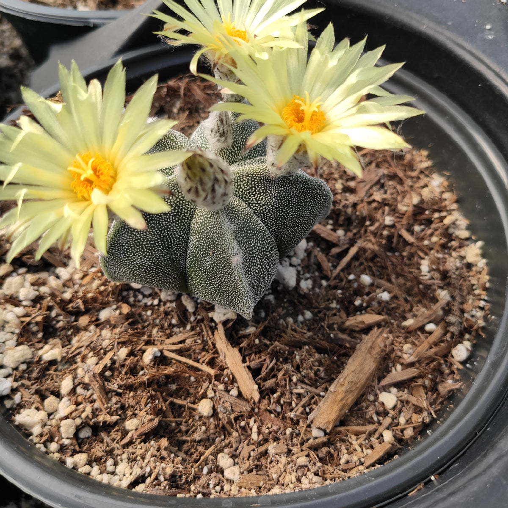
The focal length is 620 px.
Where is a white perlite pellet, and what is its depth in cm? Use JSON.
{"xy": [31, 420], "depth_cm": 21.3}
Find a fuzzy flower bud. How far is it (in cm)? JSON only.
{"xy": [205, 180], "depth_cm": 16.7}
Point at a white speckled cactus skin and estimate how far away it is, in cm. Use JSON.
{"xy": [225, 233], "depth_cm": 19.6}
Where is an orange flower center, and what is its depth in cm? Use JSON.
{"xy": [91, 175], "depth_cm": 16.3}
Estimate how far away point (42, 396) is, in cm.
22.2
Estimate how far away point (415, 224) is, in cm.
26.6
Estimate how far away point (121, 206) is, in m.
0.149
